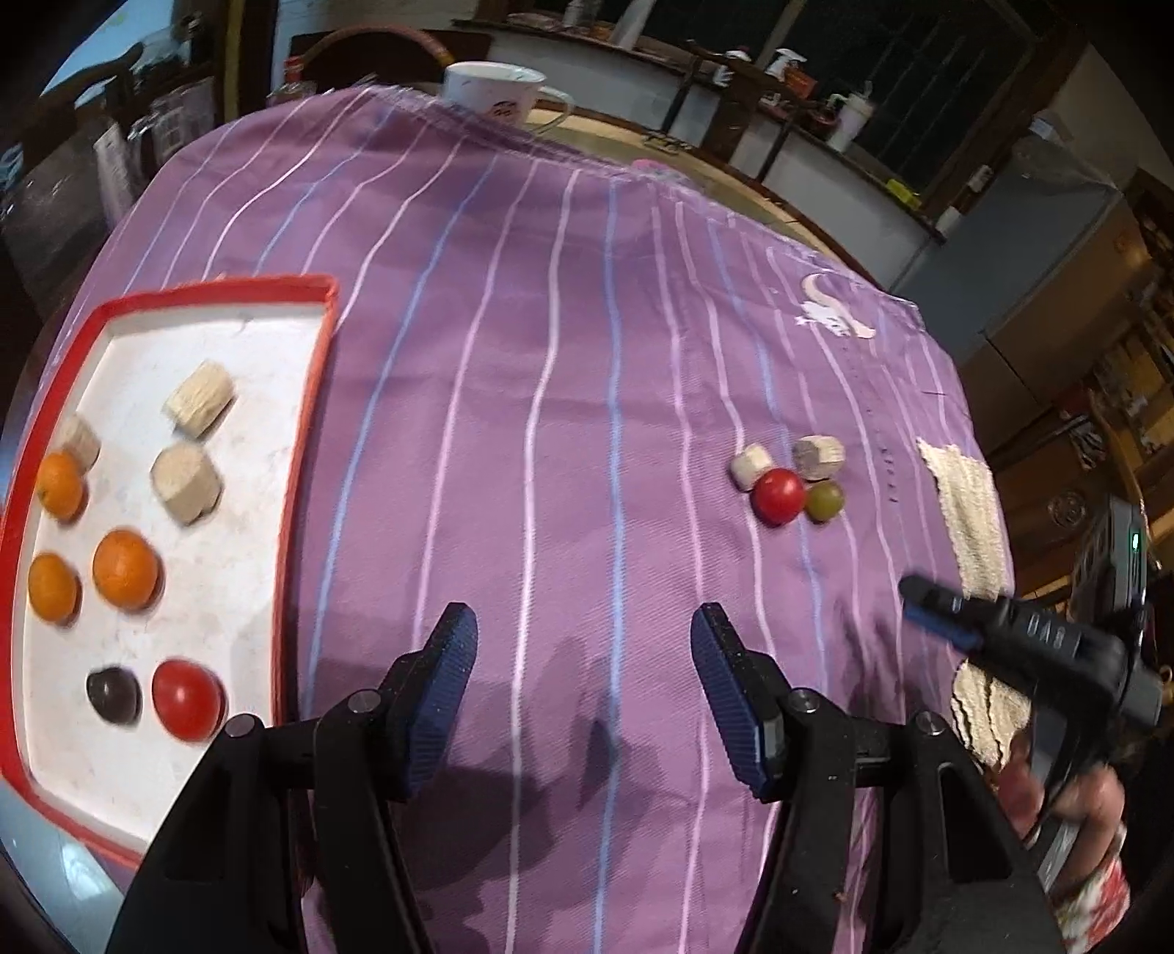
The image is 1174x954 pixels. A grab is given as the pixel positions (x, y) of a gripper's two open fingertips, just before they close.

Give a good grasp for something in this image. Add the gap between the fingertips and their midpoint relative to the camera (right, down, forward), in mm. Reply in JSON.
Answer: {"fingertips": [[715, 442], [804, 536]], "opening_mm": 79, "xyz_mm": [105, -2, 253]}

